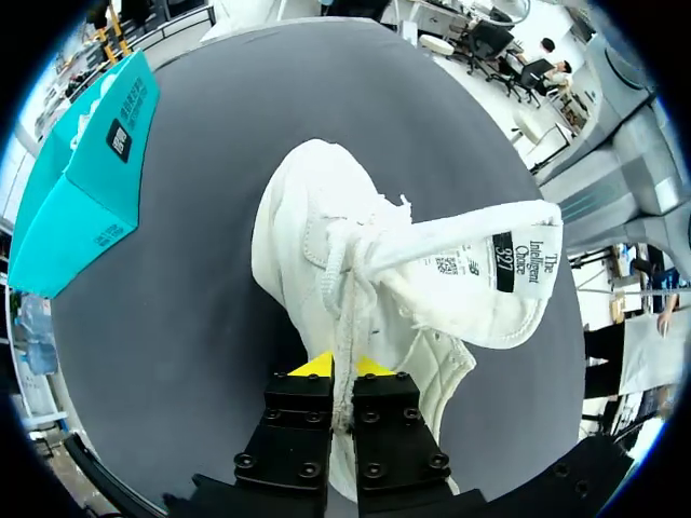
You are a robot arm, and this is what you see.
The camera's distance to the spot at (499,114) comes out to 164 centimeters.
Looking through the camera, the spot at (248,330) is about 20 centimeters away.
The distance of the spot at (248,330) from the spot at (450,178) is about 30 centimeters.
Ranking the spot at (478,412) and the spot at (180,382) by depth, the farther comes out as the spot at (478,412).
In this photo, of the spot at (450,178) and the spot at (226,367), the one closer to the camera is the spot at (226,367).
